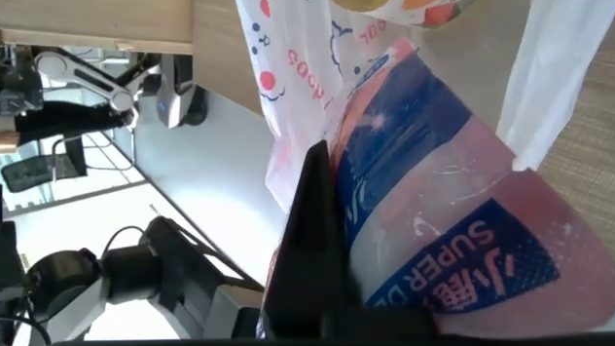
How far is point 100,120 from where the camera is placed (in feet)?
7.190

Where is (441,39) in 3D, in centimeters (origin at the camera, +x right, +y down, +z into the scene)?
(10.6, -10.6, 25.2)

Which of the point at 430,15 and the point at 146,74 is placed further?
the point at 146,74

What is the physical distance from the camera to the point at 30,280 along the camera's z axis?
0.388 meters

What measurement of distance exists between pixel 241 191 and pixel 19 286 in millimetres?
1384

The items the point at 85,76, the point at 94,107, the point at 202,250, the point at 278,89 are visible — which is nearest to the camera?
the point at 278,89

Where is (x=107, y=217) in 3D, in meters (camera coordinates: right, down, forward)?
(-1.431, 0.320, 2.256)

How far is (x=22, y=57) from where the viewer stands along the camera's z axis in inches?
45.56

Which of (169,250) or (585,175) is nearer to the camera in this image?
(585,175)

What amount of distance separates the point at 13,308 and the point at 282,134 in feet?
1.292

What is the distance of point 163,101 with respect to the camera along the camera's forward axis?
1657mm

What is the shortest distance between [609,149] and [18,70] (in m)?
1.568

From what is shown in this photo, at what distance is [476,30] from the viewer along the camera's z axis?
0.234 meters

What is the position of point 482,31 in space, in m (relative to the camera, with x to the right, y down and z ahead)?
(0.128, -0.104, 0.232)

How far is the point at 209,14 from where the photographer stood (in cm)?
47.7

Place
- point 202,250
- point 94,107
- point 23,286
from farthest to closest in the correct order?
1. point 94,107
2. point 202,250
3. point 23,286

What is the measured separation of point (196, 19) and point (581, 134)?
1.699 ft

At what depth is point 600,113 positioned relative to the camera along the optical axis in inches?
8.12

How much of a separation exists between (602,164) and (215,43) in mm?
477

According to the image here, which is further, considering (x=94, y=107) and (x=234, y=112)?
(x=94, y=107)

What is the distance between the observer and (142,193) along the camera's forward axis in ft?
7.813

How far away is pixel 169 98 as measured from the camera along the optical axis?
1611 millimetres

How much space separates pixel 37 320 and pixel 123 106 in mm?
1442
